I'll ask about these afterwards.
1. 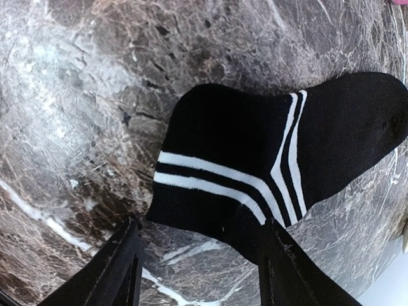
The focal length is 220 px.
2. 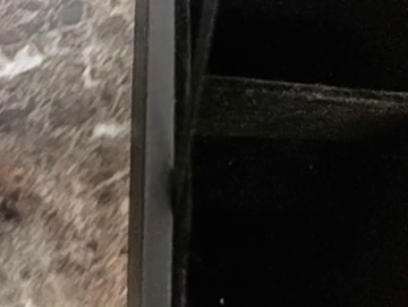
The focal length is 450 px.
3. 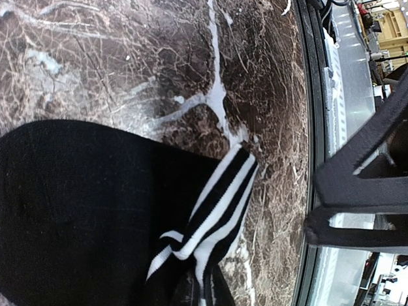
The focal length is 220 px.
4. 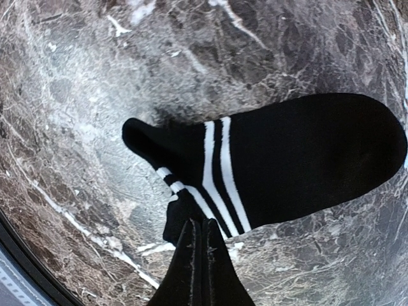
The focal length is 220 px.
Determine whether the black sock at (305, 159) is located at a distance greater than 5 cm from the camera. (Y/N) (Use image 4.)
Y

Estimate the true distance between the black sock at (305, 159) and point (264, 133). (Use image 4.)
Roughly 3.1 cm in a straight line.

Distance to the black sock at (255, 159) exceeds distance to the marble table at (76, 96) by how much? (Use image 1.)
Roughly 2.8 cm.

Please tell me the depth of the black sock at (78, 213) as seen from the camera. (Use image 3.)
I'd say 6.8 cm.

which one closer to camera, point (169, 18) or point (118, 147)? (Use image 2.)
It looks like point (169, 18) is nearer.

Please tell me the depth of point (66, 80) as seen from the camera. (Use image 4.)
11.6 cm from the camera.

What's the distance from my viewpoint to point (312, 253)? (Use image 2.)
Approximately 15.8 cm.

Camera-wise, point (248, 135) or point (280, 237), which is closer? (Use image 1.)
Point (280, 237) is in front.

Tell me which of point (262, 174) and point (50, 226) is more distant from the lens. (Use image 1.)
point (262, 174)

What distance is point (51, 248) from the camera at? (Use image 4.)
I'd estimate 13.9 cm.

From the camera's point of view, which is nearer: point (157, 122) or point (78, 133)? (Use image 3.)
Point (78, 133) is nearer.

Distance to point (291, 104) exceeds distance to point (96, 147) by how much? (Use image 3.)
By about 9.4 cm.

